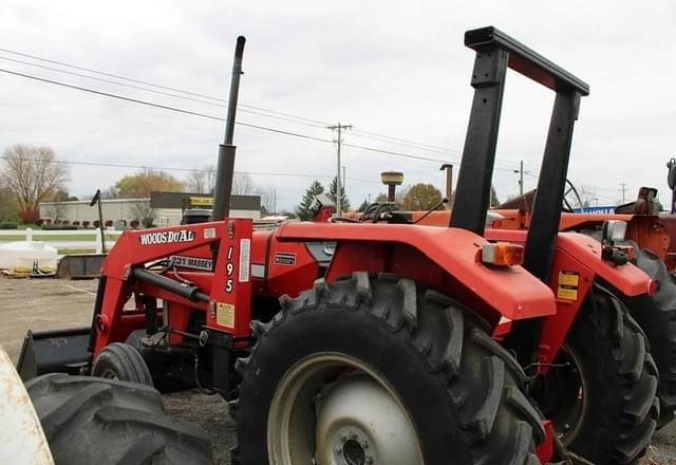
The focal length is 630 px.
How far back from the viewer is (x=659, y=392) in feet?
13.7

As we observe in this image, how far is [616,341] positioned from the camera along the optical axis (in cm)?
331

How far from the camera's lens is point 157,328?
4.59m

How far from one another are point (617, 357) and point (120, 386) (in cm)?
247

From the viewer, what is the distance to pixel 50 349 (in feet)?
16.2

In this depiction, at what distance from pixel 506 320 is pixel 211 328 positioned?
169 centimetres

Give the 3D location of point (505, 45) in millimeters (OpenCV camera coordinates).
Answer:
(649, -722, 2426)

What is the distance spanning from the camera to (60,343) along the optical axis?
500 cm

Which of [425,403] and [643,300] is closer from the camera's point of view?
[425,403]

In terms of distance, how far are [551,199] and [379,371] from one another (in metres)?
1.31

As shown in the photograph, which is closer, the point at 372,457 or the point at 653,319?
the point at 372,457

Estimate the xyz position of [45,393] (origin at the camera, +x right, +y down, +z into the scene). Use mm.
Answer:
(-1046, 577, 2242)

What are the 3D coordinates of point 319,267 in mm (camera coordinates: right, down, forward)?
(-104, 199, 3525)

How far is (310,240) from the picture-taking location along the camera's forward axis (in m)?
3.12

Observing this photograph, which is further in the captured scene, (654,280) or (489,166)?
(654,280)

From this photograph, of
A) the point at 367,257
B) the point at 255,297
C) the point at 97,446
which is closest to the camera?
the point at 97,446

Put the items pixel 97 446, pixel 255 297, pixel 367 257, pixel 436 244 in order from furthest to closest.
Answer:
pixel 255 297
pixel 367 257
pixel 436 244
pixel 97 446

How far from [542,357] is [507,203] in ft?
13.4

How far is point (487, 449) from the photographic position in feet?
6.82

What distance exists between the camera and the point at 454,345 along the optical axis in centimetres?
218

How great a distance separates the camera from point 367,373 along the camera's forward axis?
251 cm

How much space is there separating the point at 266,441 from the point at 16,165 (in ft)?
266

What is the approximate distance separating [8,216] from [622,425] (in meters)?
73.2
